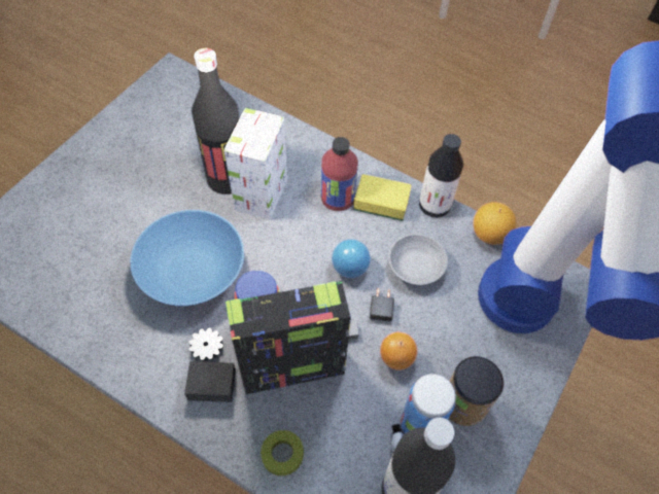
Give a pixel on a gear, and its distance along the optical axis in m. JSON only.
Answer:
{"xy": [204, 341], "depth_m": 1.069}

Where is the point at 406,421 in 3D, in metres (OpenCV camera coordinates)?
(0.113, 0.258, 0.972)

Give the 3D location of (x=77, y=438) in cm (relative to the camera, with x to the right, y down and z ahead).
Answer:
(-60.7, 46.4, 163.4)

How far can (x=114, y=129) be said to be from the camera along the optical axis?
1317 mm

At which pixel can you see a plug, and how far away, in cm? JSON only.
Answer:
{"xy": [382, 307], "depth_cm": 110.4}

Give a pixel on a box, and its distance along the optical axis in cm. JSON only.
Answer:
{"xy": [257, 163], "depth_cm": 107.9}

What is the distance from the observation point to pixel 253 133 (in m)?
1.096

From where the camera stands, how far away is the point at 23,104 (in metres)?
2.194

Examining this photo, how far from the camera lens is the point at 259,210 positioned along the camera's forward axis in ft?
3.924

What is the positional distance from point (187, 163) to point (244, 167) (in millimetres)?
222

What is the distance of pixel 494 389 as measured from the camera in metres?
0.936

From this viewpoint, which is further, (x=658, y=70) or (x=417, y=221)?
(x=417, y=221)

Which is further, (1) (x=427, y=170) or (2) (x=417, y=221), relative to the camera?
(2) (x=417, y=221)

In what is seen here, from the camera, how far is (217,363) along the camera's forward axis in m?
1.032

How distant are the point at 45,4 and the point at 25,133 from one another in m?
0.612

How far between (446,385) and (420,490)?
0.166 m

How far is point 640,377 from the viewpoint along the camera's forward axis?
174.0 centimetres

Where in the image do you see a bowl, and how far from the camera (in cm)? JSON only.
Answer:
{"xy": [186, 257], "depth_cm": 116.3}

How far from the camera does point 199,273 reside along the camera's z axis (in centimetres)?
114.8

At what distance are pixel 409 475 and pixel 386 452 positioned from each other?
0.700 ft
